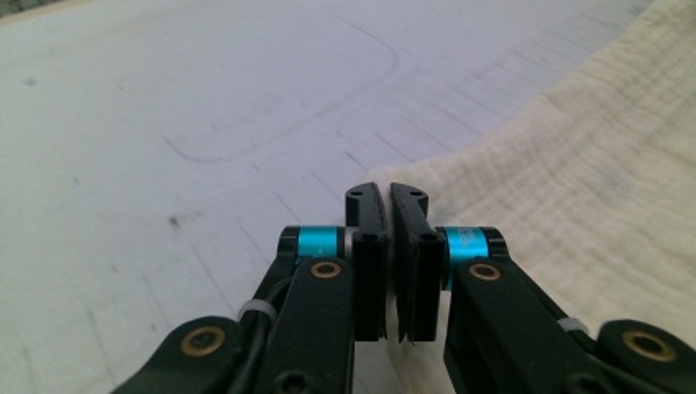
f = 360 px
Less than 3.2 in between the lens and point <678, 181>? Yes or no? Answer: No.
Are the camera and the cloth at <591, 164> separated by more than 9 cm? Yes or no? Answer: Yes.
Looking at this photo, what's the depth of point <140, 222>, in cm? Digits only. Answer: 14.5
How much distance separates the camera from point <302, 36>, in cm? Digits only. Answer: 23.7
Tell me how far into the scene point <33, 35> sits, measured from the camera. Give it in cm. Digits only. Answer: 24.4
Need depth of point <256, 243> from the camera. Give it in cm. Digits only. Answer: 13.8
